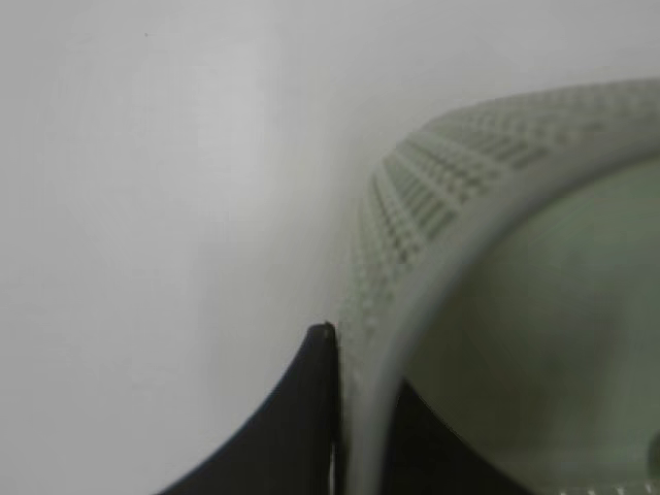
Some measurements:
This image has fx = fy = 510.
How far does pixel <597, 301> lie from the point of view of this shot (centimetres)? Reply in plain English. Looking through the camera, pixel <597, 301> is about 16.7 cm away.
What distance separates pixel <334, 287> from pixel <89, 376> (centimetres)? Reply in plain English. The 3D distance between pixel <334, 287> and pixel <89, 376> comes to 10.9 cm.
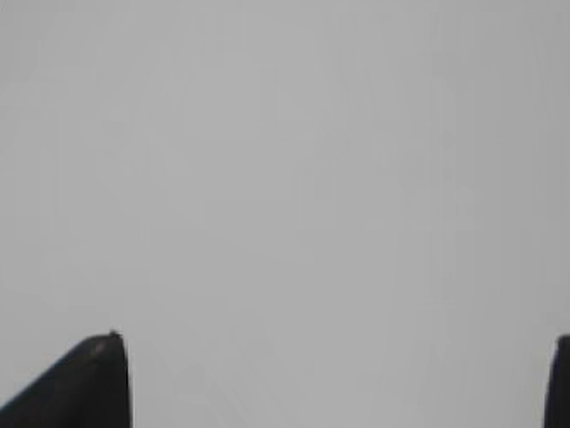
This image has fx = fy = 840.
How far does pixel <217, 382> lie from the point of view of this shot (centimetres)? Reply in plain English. Looking through the camera, pixel <217, 382> is about 36.1 cm away.
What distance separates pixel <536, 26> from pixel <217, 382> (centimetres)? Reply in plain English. The 3D distance between pixel <536, 26> and pixel <217, 382> comes to 26.0 cm.
